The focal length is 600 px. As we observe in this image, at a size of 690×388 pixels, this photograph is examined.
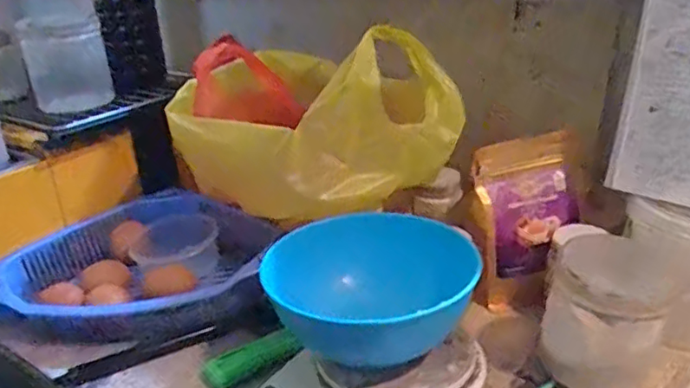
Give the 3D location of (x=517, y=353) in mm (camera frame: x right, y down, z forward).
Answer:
(158, 147, 548)

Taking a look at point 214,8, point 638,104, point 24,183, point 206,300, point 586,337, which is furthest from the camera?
point 214,8

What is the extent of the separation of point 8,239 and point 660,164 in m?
0.756

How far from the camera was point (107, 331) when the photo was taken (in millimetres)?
554

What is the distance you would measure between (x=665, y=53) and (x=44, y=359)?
619 millimetres

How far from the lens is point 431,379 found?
18.44 inches

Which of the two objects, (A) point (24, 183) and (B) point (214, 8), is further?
(B) point (214, 8)

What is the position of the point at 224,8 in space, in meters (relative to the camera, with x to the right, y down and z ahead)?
(-0.188, -0.289, 0.930)

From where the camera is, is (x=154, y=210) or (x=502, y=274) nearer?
(x=502, y=274)

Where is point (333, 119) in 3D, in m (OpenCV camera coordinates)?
(-0.011, -0.069, 0.555)

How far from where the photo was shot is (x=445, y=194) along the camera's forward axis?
27.29 inches

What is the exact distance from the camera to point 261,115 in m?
0.726

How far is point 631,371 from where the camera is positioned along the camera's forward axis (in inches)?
19.01

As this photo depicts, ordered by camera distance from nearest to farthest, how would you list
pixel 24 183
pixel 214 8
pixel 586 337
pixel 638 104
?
1. pixel 586 337
2. pixel 638 104
3. pixel 24 183
4. pixel 214 8

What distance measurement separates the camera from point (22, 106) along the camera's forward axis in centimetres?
78.5

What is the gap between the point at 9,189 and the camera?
65.3 cm

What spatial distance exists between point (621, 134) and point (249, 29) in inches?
24.85

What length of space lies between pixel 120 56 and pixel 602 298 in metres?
0.617

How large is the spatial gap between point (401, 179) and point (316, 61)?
25.0cm

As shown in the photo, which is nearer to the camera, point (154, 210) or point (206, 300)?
point (206, 300)

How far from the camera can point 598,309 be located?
0.443 meters

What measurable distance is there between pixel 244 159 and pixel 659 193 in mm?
401

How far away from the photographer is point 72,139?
26.33 inches
